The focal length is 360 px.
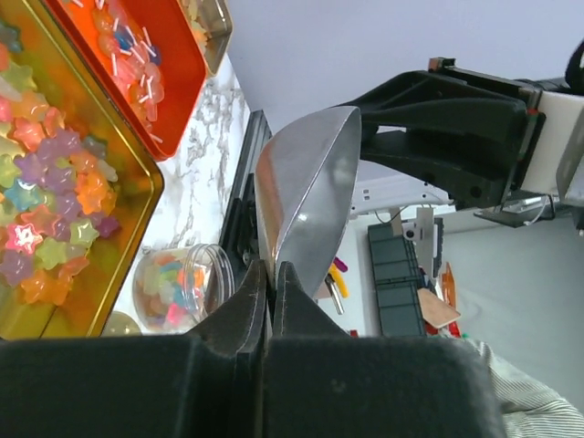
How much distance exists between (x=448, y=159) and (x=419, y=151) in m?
0.020

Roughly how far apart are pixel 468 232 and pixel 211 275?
10.881ft

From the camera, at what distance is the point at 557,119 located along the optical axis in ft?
0.644

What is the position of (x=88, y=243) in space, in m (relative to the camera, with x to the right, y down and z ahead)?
(-0.151, 0.014, 0.259)

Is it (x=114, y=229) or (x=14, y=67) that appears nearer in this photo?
(x=14, y=67)

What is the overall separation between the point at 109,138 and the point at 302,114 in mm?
597

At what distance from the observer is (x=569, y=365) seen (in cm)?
243.6

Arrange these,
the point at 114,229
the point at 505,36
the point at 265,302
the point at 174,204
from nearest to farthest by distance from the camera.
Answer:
the point at 265,302, the point at 114,229, the point at 174,204, the point at 505,36

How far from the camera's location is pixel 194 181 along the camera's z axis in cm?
47.3

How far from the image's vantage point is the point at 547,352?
98.97 inches

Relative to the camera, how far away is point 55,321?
230mm

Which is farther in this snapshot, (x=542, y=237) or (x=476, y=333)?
(x=542, y=237)

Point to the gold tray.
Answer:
(153,187)

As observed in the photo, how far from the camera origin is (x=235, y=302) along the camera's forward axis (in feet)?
0.315

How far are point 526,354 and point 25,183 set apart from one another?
311.5 cm

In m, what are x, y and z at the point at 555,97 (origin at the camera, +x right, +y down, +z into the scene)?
(0.145, -0.070, 0.196)

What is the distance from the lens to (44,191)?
234mm

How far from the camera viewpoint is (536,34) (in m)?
0.670
